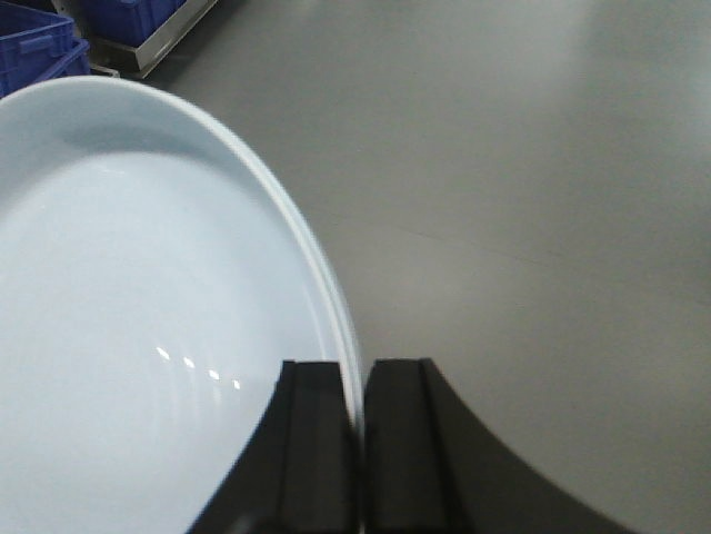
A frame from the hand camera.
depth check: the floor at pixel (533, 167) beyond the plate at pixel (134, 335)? yes
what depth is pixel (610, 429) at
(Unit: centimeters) 110.4 cm
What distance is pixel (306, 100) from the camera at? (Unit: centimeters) 177.3 cm
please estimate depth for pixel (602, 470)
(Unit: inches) 41.5 in
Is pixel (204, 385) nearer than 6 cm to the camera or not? no
